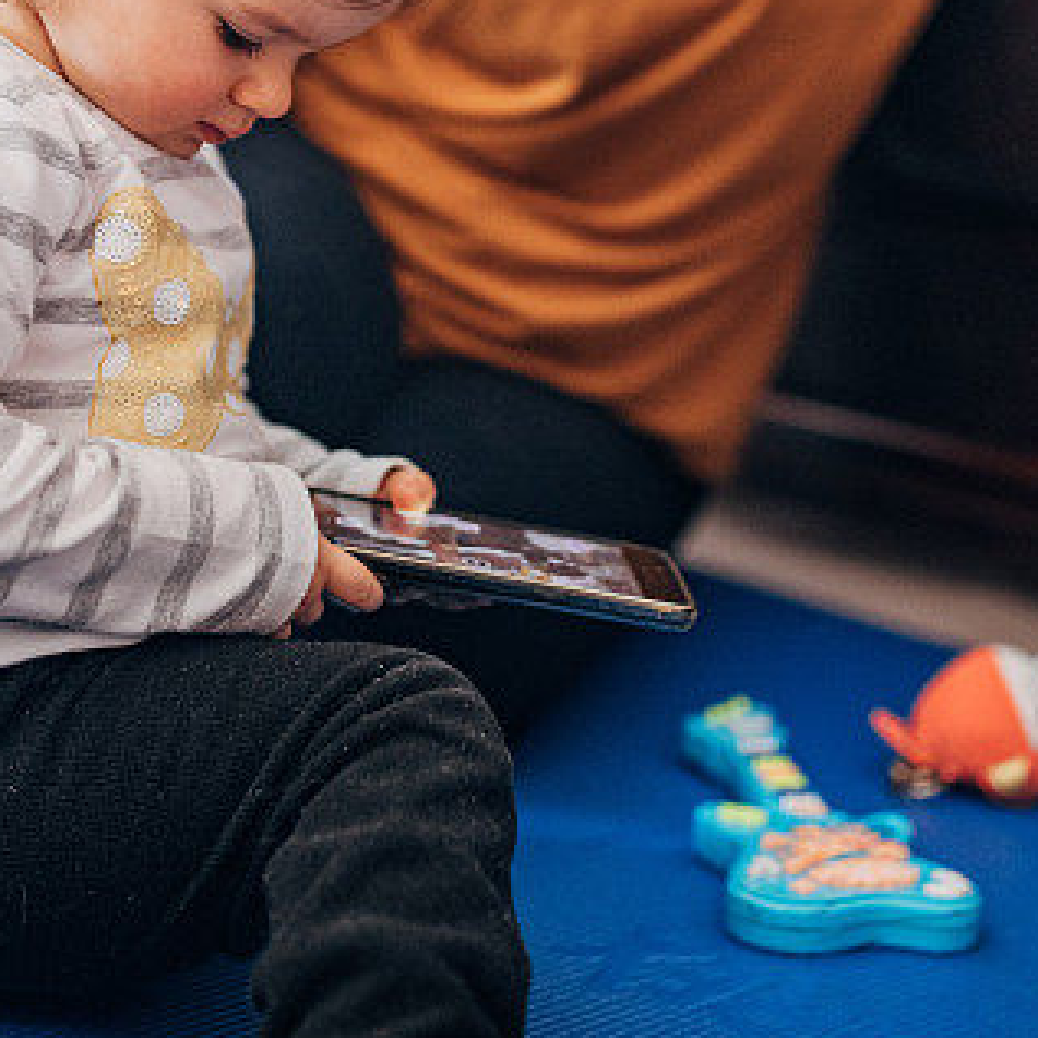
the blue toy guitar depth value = 5.0 feet
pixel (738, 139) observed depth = 6.0 feet
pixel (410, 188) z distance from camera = 6.1 feet
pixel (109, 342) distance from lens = 4.3 feet
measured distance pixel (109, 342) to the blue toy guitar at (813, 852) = 1.6 feet
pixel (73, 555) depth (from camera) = 4.1 feet
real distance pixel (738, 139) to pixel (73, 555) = 2.3 feet
